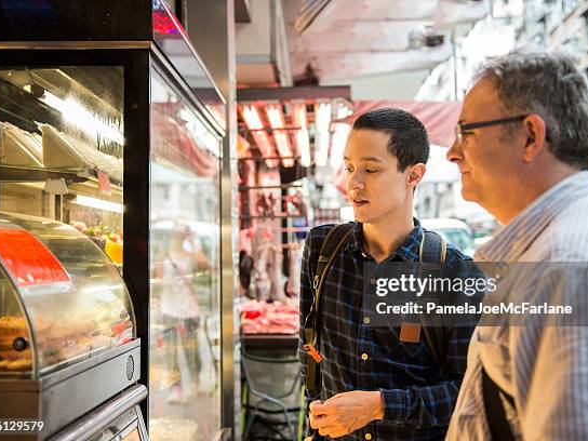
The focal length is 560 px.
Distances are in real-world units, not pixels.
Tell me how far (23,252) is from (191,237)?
2143 millimetres

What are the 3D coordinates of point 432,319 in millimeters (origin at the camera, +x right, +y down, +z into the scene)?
(384, 274, 1530)

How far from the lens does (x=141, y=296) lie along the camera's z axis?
1791mm

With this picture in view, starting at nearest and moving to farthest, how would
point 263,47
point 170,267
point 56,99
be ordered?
point 56,99
point 170,267
point 263,47

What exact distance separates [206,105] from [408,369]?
1.78 meters

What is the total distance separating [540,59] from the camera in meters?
1.04

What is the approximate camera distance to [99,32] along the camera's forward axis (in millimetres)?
1805

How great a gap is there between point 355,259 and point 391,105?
4127 millimetres

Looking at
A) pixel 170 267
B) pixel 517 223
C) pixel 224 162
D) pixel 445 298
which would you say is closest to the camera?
pixel 517 223

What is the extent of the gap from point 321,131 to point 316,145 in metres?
1.05

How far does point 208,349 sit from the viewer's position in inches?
137

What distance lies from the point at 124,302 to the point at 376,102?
4.36 meters

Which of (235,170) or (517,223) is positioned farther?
(235,170)

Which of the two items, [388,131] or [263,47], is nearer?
[388,131]

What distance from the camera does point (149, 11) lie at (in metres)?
1.80

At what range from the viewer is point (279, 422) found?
4898 millimetres

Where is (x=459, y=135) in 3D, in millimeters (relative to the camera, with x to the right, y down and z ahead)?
(342, -175, 1137)

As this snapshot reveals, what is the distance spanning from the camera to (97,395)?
1.40 m

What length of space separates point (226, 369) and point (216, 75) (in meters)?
1.93

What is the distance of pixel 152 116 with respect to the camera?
6.35 ft

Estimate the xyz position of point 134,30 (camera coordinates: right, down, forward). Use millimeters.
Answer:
(-514, -612, 1800)

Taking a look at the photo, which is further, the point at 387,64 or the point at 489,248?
the point at 387,64

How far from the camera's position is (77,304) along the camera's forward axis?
143 cm
